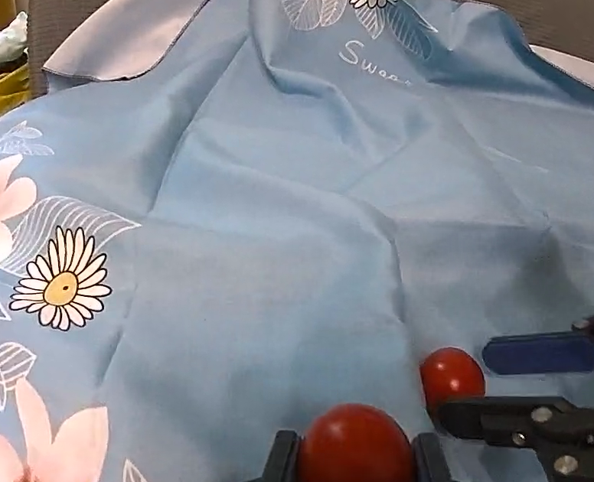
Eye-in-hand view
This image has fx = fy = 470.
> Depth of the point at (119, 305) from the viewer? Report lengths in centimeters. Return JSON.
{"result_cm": 22.1}
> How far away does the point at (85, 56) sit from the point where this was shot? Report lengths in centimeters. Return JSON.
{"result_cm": 43.4}
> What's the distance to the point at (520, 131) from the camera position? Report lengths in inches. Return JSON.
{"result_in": 16.0}
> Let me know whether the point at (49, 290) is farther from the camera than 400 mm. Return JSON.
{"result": false}
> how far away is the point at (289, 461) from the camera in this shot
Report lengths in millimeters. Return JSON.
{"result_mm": 99}
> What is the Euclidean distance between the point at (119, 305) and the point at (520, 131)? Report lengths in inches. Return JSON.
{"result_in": 14.9}
